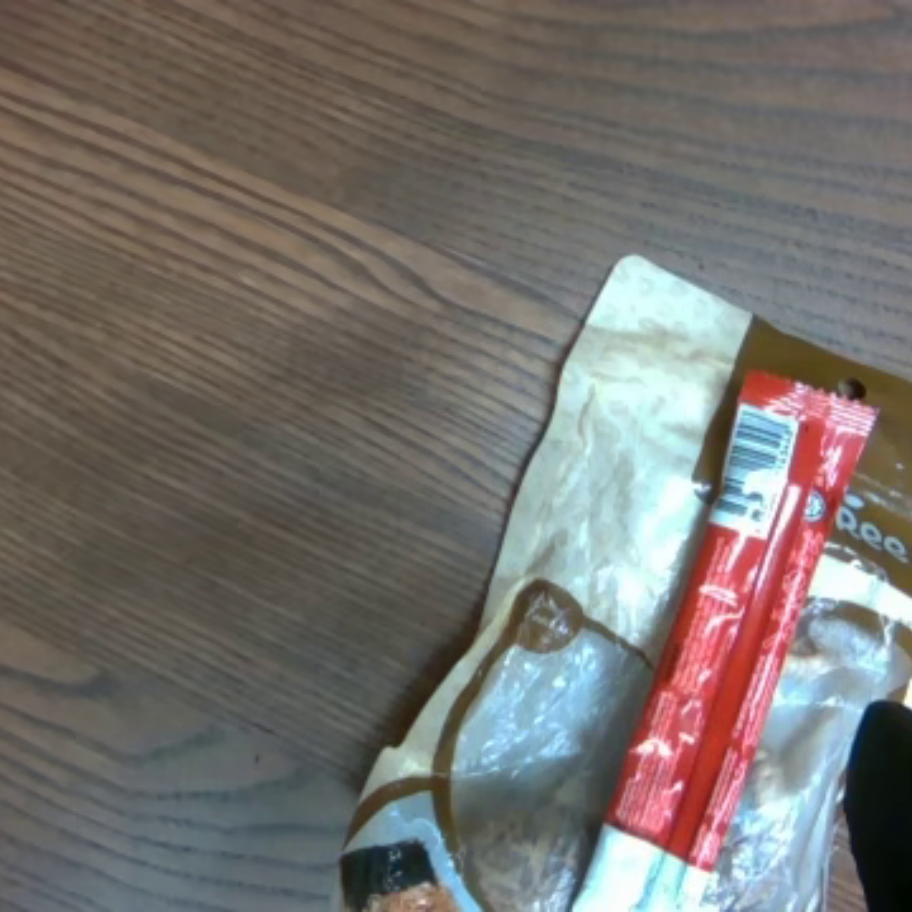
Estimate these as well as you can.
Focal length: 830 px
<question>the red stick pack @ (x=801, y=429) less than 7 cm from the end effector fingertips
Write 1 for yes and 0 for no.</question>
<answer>0</answer>
